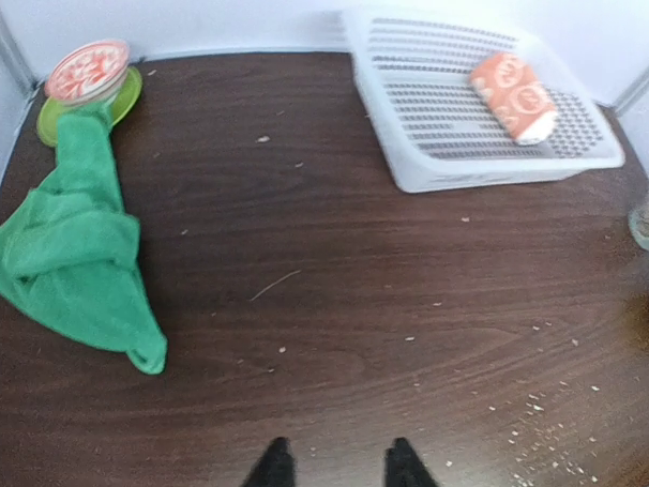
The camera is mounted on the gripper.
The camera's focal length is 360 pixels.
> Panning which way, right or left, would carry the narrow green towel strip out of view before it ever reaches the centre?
right
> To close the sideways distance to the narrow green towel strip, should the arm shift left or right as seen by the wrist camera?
left
